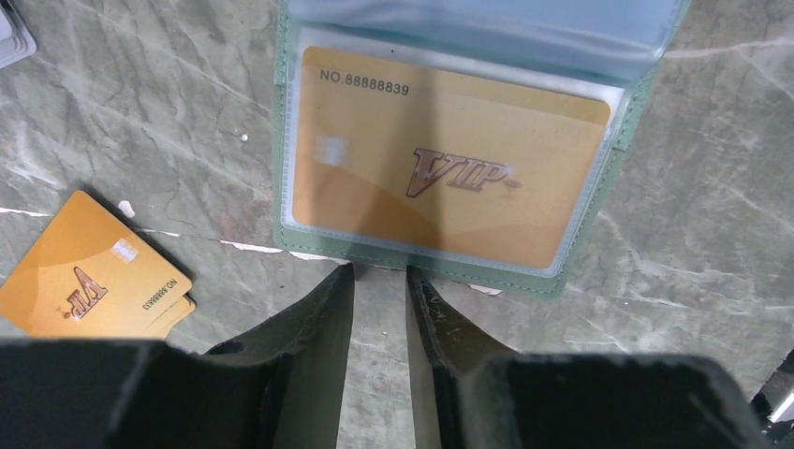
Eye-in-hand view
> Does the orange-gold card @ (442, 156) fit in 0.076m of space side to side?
Yes.
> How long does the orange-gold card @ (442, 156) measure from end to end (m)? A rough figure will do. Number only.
0.09
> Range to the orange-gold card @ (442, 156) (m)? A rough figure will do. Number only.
0.12
